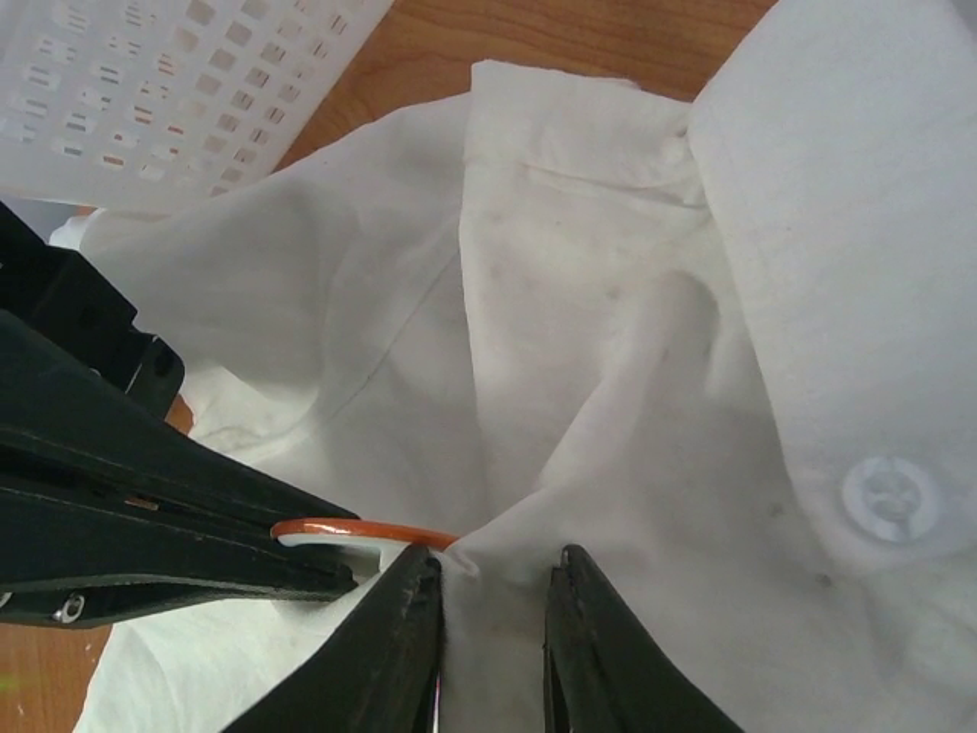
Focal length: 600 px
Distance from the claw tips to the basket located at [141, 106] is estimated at 0.199 meters.
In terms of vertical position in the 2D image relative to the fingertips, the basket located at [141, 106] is further up.
